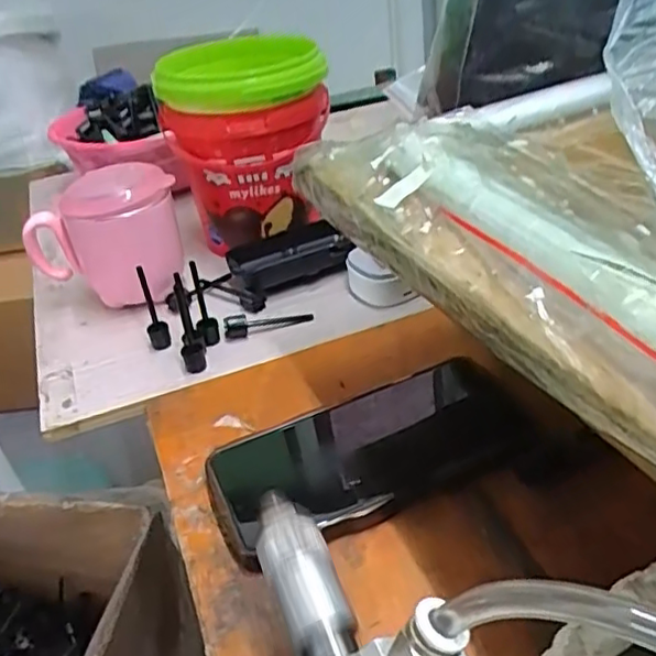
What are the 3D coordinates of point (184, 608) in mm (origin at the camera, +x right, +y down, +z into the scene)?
(-146, 284, 678)

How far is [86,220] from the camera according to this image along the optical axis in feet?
1.53

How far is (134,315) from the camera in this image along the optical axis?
51.2 centimetres

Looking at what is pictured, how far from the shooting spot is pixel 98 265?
0.53 m

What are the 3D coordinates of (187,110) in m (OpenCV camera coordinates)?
(-0.106, -0.163, 0.503)

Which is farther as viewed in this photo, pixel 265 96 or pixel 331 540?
pixel 265 96

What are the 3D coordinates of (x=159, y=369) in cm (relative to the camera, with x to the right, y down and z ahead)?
(-11.4, 2.8, 45.1)

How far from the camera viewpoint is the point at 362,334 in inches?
17.87

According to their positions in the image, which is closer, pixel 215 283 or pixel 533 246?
pixel 533 246

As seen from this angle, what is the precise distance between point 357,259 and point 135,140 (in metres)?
0.27

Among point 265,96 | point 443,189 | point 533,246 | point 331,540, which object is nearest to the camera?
point 533,246

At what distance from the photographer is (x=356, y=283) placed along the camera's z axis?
19.63 inches

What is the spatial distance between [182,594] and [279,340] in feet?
1.20

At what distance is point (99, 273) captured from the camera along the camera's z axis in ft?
1.77

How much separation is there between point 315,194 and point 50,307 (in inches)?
11.84

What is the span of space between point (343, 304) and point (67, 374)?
0.656ft

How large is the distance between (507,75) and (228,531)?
31.7 centimetres

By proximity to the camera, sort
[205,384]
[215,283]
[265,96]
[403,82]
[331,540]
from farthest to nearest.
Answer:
[403,82], [215,283], [265,96], [205,384], [331,540]

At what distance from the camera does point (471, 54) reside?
42.7 cm

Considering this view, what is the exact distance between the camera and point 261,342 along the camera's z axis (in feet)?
1.52

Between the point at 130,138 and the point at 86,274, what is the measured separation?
17.4 cm

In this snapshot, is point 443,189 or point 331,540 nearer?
point 443,189

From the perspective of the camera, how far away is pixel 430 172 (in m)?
0.28
